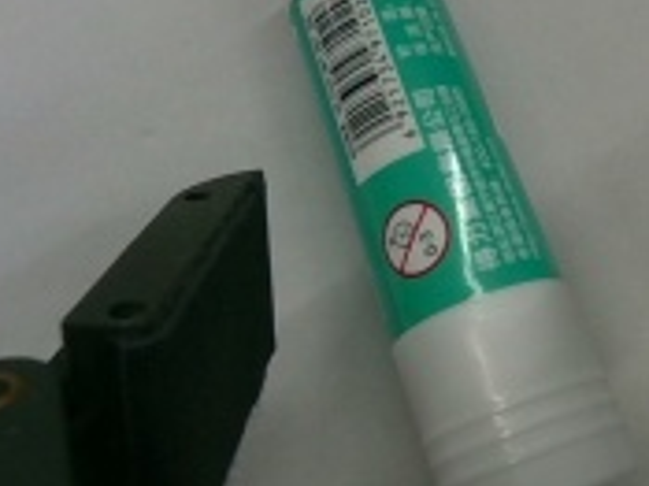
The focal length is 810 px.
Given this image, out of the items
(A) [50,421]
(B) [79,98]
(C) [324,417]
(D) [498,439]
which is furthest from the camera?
(B) [79,98]

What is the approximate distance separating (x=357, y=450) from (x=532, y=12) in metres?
0.085

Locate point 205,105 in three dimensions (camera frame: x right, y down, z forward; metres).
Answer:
(-0.020, -0.024, 0.143)

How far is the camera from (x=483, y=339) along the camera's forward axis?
10.2 centimetres

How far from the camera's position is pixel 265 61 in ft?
0.479

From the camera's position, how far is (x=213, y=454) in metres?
0.080

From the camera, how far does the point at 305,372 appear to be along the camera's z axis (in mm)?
126

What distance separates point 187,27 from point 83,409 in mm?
95

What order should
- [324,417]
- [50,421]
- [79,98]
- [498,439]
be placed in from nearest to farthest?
[50,421]
[498,439]
[324,417]
[79,98]

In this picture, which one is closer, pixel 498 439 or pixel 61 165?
pixel 498 439

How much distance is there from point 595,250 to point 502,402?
0.137 feet

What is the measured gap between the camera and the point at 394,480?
120 millimetres

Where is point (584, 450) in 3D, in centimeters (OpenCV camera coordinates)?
(3.2, 2.6, 9.8)

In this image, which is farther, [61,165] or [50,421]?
[61,165]

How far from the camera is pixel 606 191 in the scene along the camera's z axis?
0.437ft

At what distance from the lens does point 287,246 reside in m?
0.133

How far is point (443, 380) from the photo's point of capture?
4.11 inches

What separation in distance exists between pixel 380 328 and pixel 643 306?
0.140 feet

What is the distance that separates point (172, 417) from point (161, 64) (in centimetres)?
9.1

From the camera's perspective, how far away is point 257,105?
0.143 metres

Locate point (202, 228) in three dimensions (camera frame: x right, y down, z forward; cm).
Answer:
(-1.2, -0.2, 8.4)

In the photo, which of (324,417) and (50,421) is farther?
(324,417)

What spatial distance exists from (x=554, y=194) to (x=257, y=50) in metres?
0.059
